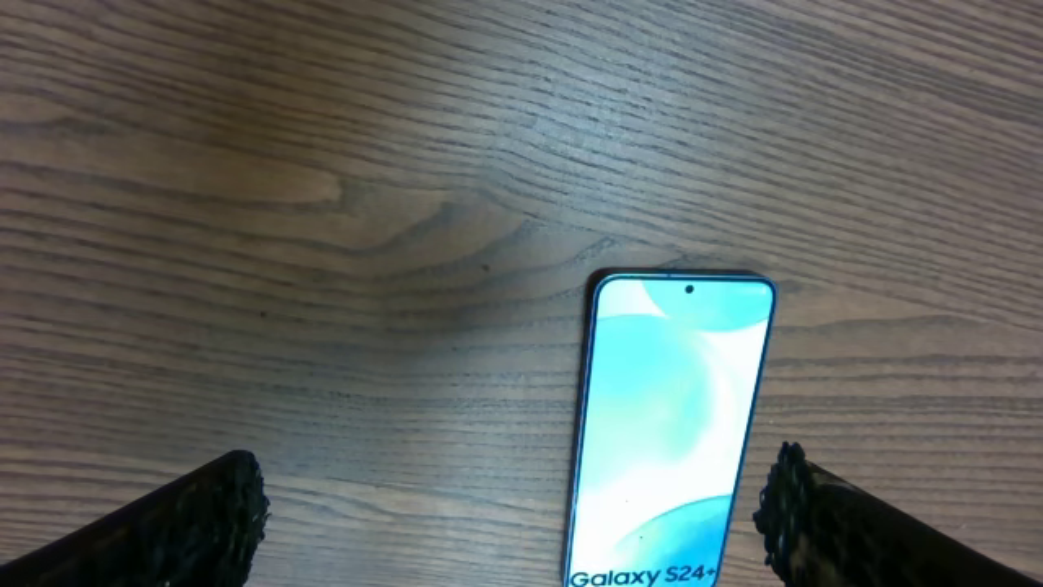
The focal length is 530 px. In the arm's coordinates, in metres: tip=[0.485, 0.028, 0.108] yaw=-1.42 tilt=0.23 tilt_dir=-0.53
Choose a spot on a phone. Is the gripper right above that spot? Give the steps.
Phone: at (678, 323)
Spot straight below the gripper: (476, 303)
Error right in the picture ≈ 0.078 m
Error up in the picture ≈ -0.008 m
Picture right, in the arm's axes = (cos(yaw), sin(yaw)) = (cos(-1.42), sin(-1.42)) = (0.150, -0.989)
Picture up, in the arm's axes = (-sin(yaw), cos(yaw)) = (0.989, 0.150)
Move = error right × picture right + error up × picture up = 0.078 × (0.150, -0.989) + (-0.008) × (0.989, 0.150) = (0.004, -0.078) m
Target = tip + move = (0.485, 0.028) + (0.004, -0.078) = (0.489, -0.050) m
Distance to move = √(0.004² + (-0.078)²) = 0.078 m
Lined up (within 0.02 m)? 0.078 ≥ 0.02, so no
